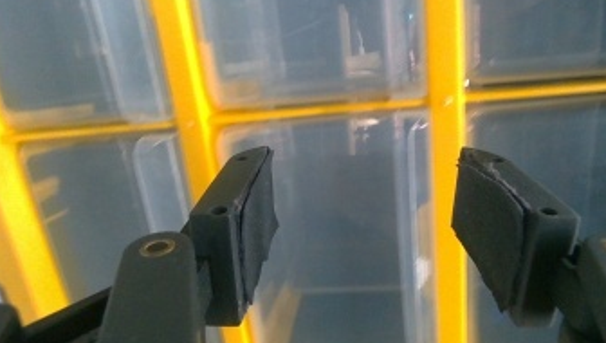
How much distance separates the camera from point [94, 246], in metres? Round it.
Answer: About 0.18 m
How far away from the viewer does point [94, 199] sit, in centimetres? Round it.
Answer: About 17 cm
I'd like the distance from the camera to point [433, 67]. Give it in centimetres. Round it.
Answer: About 13 cm
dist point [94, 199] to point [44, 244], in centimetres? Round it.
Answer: About 4 cm
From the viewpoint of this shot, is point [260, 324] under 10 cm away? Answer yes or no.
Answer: No
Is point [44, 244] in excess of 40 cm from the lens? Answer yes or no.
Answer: No
